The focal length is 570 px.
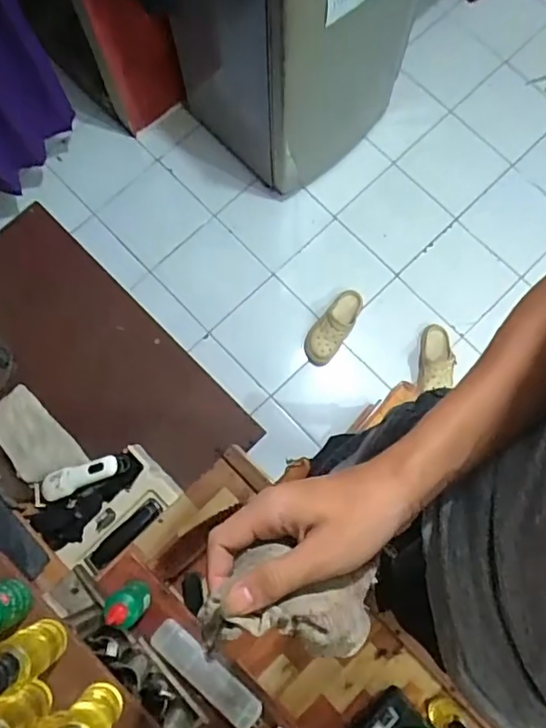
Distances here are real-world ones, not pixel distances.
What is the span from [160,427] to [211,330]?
2.847ft

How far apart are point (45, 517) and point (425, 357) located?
1.23m

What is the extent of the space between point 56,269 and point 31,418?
28.1 centimetres

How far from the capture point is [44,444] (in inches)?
40.53

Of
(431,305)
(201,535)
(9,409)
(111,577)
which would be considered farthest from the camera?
(431,305)

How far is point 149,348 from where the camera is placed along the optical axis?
1.07 metres

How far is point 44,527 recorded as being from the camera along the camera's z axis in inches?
37.95

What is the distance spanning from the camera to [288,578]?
0.32 meters

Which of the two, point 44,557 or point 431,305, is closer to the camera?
point 44,557

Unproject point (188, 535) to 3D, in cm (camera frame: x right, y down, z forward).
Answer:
(-12.3, 24.8, 82.2)

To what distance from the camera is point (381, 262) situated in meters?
2.01

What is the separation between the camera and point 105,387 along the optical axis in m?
1.10

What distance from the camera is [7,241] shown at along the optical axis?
1.08 meters

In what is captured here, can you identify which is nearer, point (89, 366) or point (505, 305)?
point (89, 366)

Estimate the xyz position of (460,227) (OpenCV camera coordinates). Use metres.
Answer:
(0.649, -0.472, 1.973)

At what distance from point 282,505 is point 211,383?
0.73m

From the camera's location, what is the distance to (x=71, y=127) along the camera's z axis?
6.537 ft

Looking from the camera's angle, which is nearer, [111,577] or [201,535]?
[111,577]

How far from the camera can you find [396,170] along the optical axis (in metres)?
1.97

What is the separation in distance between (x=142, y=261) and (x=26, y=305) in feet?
3.12

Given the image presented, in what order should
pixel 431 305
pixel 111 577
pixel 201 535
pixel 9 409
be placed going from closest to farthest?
pixel 111 577
pixel 201 535
pixel 9 409
pixel 431 305

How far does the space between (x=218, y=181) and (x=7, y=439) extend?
1.29 m

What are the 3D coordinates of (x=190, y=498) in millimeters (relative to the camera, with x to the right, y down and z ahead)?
(-125, 205, 868)
